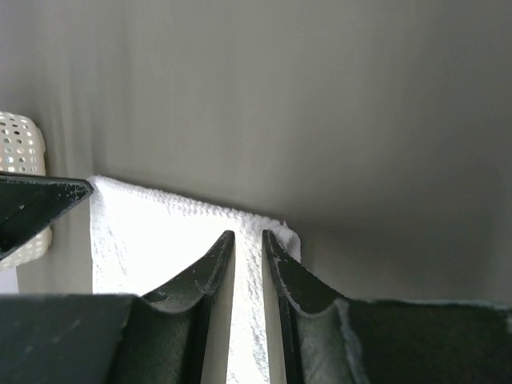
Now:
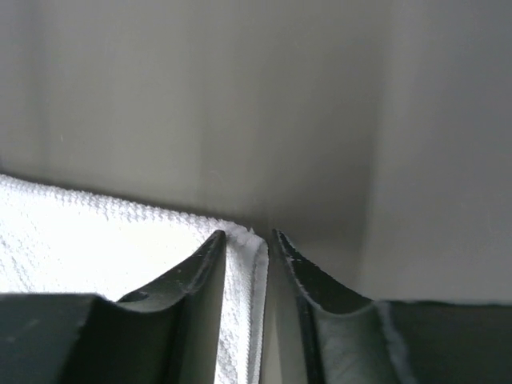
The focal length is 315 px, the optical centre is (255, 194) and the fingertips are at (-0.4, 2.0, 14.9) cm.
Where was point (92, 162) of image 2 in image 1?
[163, 164]
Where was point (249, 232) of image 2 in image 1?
[282, 225]
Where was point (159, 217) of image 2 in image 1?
[206, 211]
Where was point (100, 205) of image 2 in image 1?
[165, 200]
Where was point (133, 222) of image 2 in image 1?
[186, 216]
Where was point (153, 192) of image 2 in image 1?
[207, 190]
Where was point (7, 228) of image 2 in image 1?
[111, 220]
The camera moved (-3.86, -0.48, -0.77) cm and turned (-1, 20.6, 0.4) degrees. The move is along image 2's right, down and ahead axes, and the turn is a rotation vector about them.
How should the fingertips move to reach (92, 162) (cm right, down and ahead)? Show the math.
Match in image 1: (163, 164)
Lens distortion: small
With the camera's turn undone = (163, 164) rotated by (1, -20.6, -0.4) degrees = (18, 153)
Shift in x = 18 - 92 = -74 px
Pixels from centre = 18 - 255 = -237 px
Depth = (focal length * move right - pixels from centre * move ahead) / shift = (315 * (-3.86) - (-237) * (-0.77)) / (-74) = (-1215.9 - 182.49) / (-74) = -1398.39 / (-74) = 18.9 cm
Right of the camera = (x - centre x) * depth / focal length = (92 - 255) * 18.9 / 315 = -9.8 cm
Down from the camera = (y - centre y) * depth / focal length = (162 - 194) * 18.9 / 315 = -1.9 cm
From the fingertips = (right, down, depth) - fingertips = (-9.8, -1.9, 18.9) - (-0.4, 2.0, 14.9) = (-9.4, -3.9, 4.0) cm
Would closing now pinch that exact spot? no
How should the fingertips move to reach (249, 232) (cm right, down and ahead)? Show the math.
Match in image 1: (282, 225)
Lens distortion: small
With the camera's turn undone = (282, 225) rotated by (1, -20.6, -0.4) degrees = (167, 221)
Shift in x = 167 - 249 = -82 px
Pixels from centre = 167 - 255 = -88 px
Depth = (focal length * move right - pixels from centre * move ahead) / shift = (315 * (-3.86) - (-88) * (-0.77)) / (-82) = (-1215.9 - 67.76) / (-82) = -1283.66 / (-82) = 15.7 cm
Right of the camera = (x - centre x) * depth / focal length = (249 - 255) * 15.7 / 315 = -0.3 cm
Down from the camera = (y - centre y) * depth / focal length = (232 - 194) * 15.7 / 315 = 1.9 cm
From the fingertips = (right, down, depth) - fingertips = (-0.3, 1.9, 15.7) - (-0.4, 2.0, 14.9) = (0.1, -0.1, 0.8) cm
Would closing now pinch that exact spot? maybe
